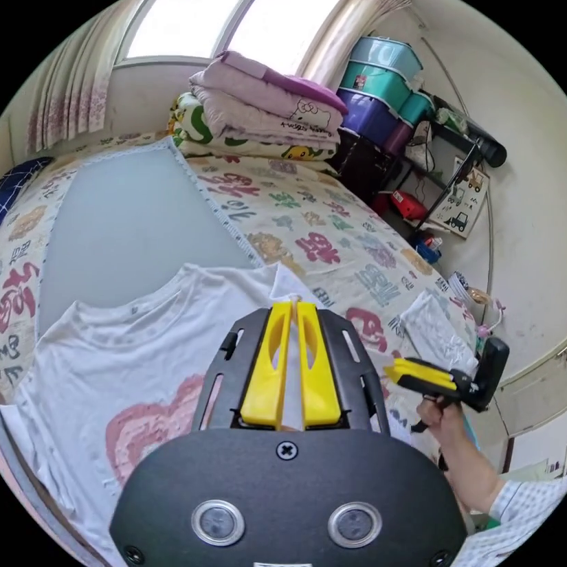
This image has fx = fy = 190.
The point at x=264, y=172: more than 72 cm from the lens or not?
Yes
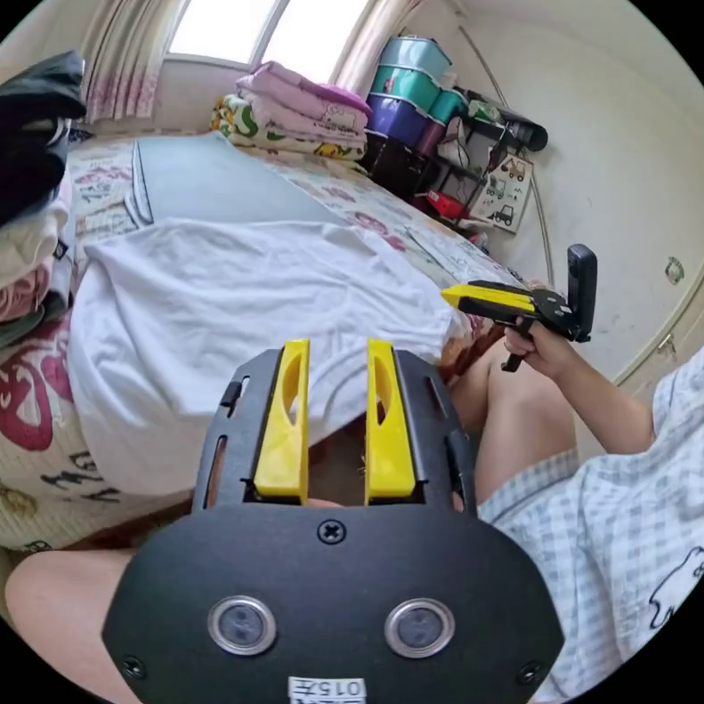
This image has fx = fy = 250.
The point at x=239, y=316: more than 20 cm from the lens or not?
Yes
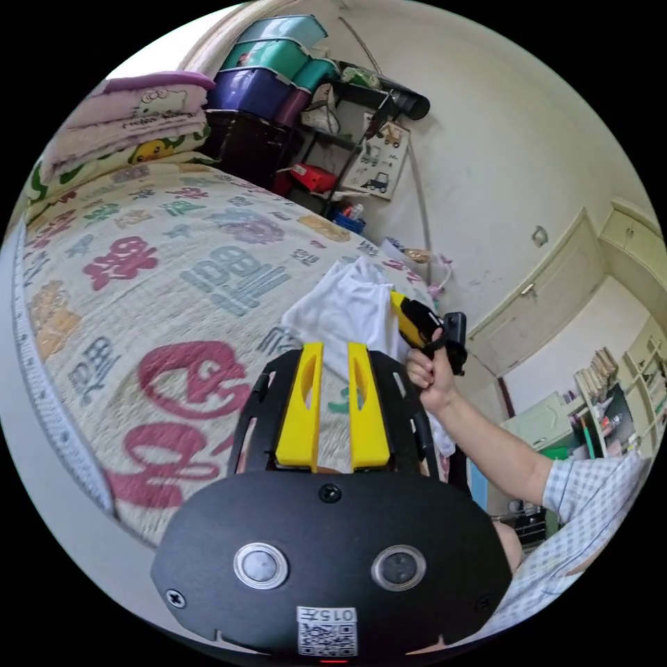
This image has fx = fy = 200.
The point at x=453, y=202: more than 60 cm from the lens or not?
Yes
